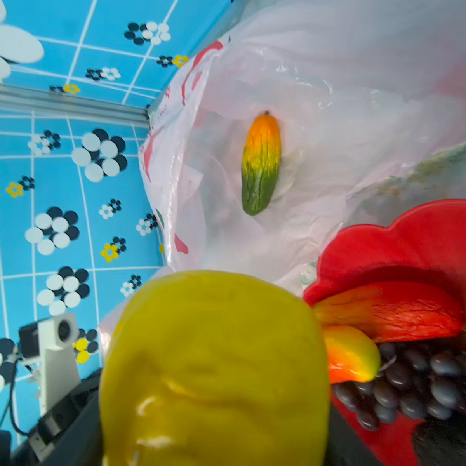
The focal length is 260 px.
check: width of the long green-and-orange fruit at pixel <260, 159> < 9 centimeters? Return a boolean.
True
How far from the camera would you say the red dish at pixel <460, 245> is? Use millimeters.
201 millimeters
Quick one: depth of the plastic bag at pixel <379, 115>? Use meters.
0.26 meters
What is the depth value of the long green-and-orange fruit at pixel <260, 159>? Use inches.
13 inches
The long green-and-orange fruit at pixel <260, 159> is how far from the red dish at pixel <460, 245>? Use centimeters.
21 centimeters
